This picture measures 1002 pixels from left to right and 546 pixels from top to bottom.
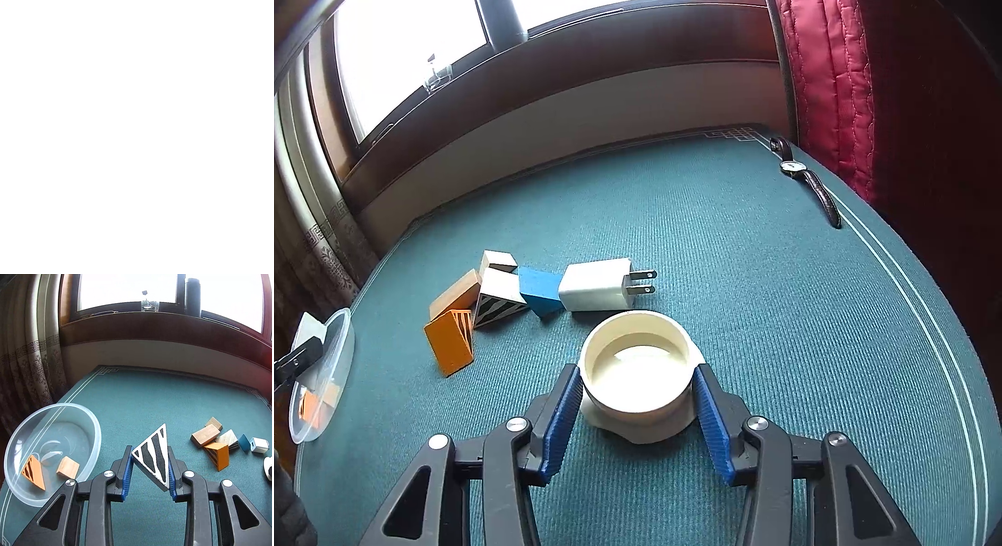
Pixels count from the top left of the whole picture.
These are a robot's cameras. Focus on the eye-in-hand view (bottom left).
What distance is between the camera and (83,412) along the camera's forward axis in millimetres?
246

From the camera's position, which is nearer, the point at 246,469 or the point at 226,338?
the point at 246,469

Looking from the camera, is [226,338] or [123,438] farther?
[226,338]

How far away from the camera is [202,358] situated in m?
0.425

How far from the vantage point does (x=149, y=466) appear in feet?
0.277

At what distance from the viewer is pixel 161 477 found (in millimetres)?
78

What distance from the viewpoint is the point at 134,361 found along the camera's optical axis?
0.503 metres

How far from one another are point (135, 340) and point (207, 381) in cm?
31.4

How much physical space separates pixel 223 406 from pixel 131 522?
0.357 meters

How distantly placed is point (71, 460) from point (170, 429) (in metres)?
0.195

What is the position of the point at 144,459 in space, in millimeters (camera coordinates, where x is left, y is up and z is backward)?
(-6, -36, -89)

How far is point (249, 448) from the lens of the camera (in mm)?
183

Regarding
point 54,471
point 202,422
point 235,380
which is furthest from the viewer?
point 235,380

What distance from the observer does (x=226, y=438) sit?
0.657ft

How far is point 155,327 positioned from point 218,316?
26.9 cm

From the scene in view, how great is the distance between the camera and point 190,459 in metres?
0.193

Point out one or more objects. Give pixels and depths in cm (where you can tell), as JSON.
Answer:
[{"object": "small plain wooden block", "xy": [67, 466], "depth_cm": 17.0}, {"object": "orange block", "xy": [220, 454], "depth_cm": 17.0}, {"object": "blue wedge", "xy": [243, 442], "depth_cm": 18.8}, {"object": "clear plastic bowl", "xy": [94, 424]}, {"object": "pale striped block", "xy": [228, 440], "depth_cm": 19.4}, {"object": "wooden bar", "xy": [205, 435], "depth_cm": 21.4}]

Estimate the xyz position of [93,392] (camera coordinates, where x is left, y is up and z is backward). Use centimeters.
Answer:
(12.6, 5.2, -36.6)
